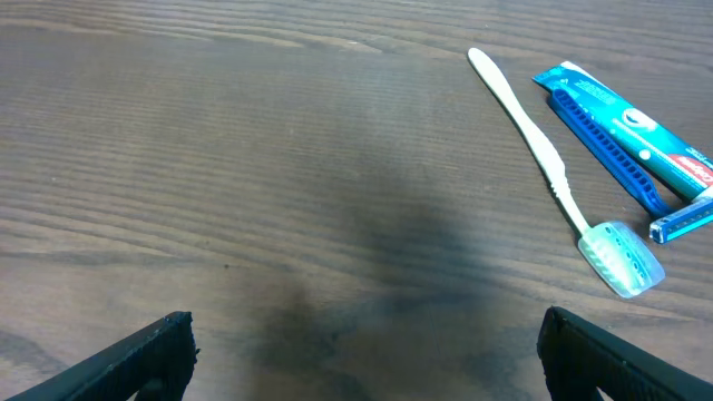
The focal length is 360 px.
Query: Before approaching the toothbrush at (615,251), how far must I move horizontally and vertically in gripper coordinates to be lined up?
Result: 129 millimetres to the right / 29 millimetres down.
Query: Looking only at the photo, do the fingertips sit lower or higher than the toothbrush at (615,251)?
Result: Lower.
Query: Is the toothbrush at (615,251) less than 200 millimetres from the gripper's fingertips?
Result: Yes.
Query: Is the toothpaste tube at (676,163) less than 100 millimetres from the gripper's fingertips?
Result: No.
